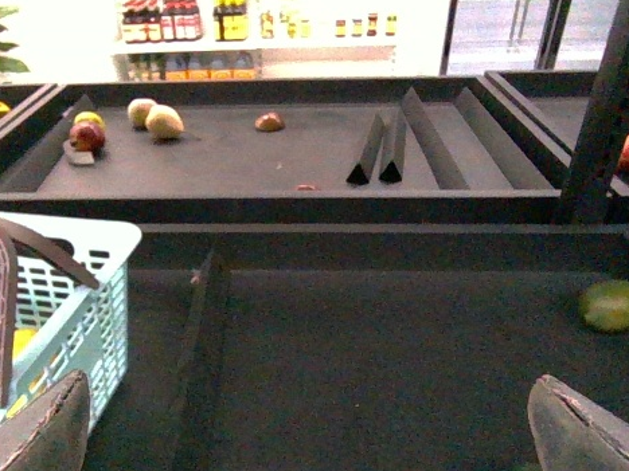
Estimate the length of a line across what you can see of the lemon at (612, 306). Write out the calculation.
Actual span ~ 6.7 cm
Endpoints: (612, 281), (612, 332)
Apparent span = 332 - 281 = 51 px
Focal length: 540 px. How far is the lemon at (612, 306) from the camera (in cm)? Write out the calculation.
Distance from the camera = focal length * actual span / apparent span = 540 * 6.7 / 51 = 70.9 cm
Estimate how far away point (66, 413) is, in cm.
8.7
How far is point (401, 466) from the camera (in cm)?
54.5
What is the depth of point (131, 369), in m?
0.655
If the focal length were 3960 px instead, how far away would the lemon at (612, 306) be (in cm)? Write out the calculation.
Distance from the camera = focal length * actual span / apparent span = 3960 * 6.7 / 51 = 520.2 cm
